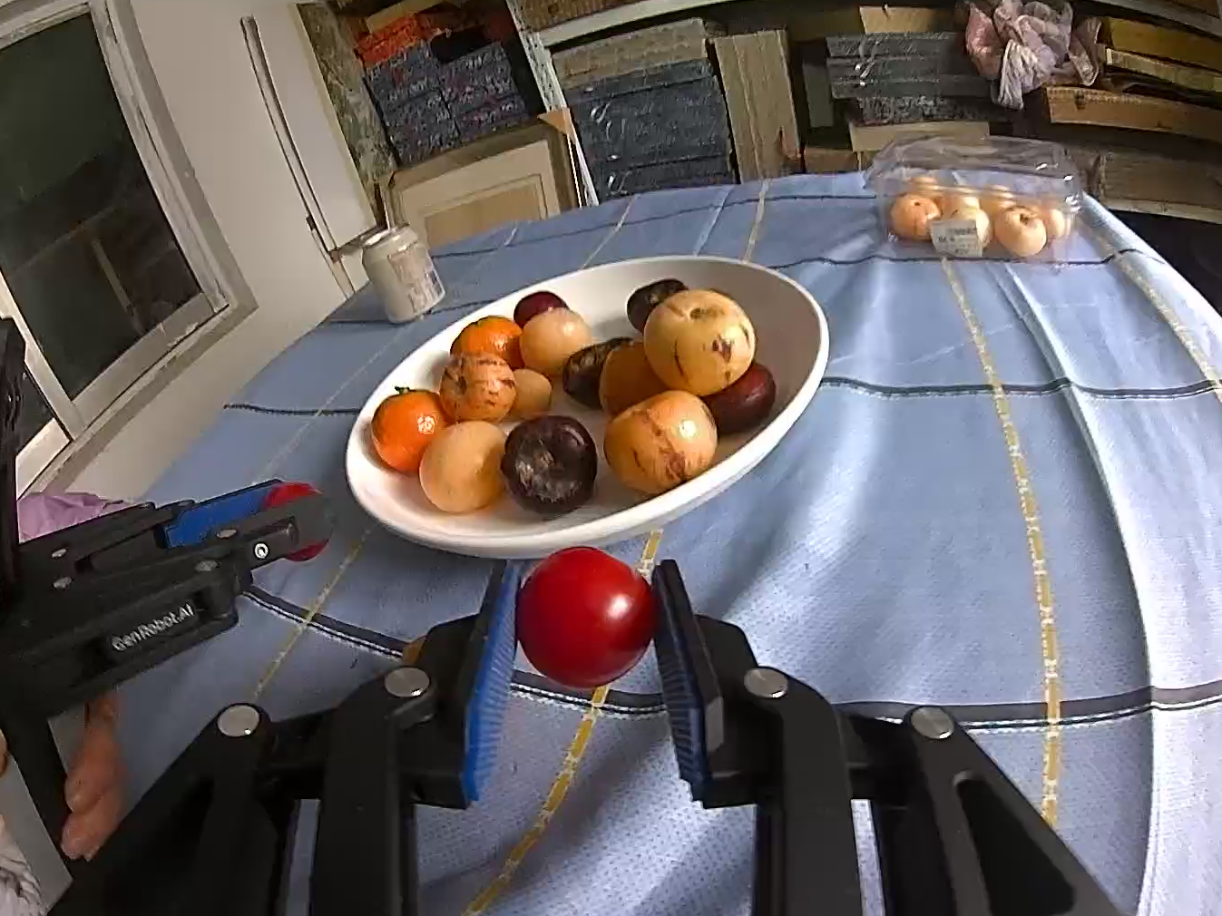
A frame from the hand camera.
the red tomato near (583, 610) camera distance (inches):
4.3
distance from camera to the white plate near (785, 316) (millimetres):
279
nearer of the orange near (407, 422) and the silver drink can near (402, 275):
orange
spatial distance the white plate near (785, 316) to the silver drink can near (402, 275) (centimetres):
37.3
